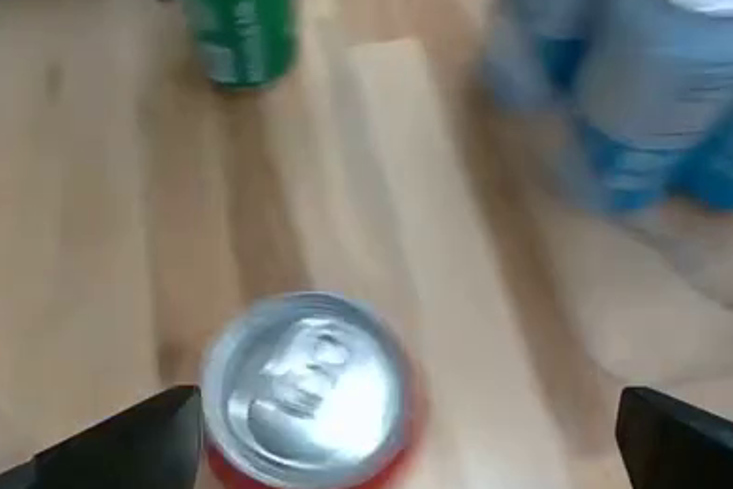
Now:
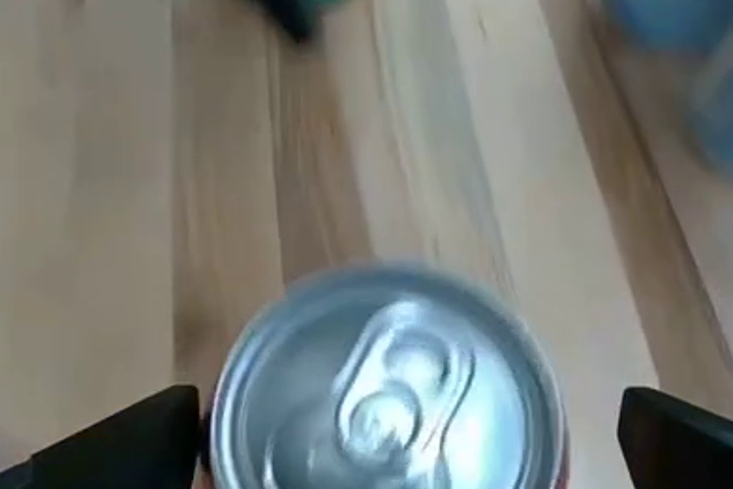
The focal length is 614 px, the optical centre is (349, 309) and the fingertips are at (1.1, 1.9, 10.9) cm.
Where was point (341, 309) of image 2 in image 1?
[273, 322]
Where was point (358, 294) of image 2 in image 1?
[284, 312]
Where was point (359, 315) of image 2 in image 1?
[282, 326]
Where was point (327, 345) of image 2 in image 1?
[264, 346]
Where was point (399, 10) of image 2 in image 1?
[321, 89]
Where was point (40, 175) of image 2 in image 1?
[34, 238]
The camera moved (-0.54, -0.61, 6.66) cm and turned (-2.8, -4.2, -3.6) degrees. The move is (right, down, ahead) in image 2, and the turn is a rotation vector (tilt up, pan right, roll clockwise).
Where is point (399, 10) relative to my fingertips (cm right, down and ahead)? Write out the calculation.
Same point in image 1: (321, 89)
Lens distortion: small
With the camera's turn undone = (321, 89) rotated by (2.8, 4.2, 3.6) degrees = (381, 55)
Disparity in y = 55 - 10 = 45 px
Pixels from centre = 55 - 309 = -254 px
Depth = (focal length * move down - pixels from centre * move ahead) / disparity = (614 * (-0.61) - (-254) * 6.66) / 45 = (-374.54 - (-1691.64)) / 45 = 1317.1 / 45 = 29.3 cm
Right of the camera = (x - centre x) * depth / focal length = (399 - 349) * 29.3 / 614 = 2.4 cm
Down from the camera = (y - centre y) * depth / focal length = (10 - 309) * 29.3 / 614 = -14.3 cm
Offset = (right, down, depth) - fingertips = (2.4, -14.3, 29.3) - (1.1, 1.9, 10.9) = (1.3, -16.2, 18.4) cm
Between the fingers? no
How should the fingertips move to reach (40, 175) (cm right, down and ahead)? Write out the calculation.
Same point in image 1: (34, 238)
Lens distortion: small
With the camera's turn undone = (34, 238) rotated by (2.8, 4.2, 3.6) degrees = (93, 193)
Disparity in x = 93 - 40 = 53 px
Pixels from centre = 93 - 349 = -256 px
Depth = (focal length * move right - pixels from centre * move ahead) / disparity = (614 * (-0.54) - (-256) * 6.66) / 53 = (-331.56 - (-1704.96)) / 53 = 1373.4 / 53 = 25.9 cm
Right of the camera = (x - centre x) * depth / focal length = (40 - 349) * 25.9 / 614 = -13.0 cm
Down from the camera = (y - centre y) * depth / focal length = (175 - 309) * 25.9 / 614 = -5.7 cm
Offset = (right, down, depth) - fingertips = (-13.0, -5.7, 25.9) - (1.1, 1.9, 10.9) = (-14.1, -7.6, 15.0) cm
Between the fingers? no
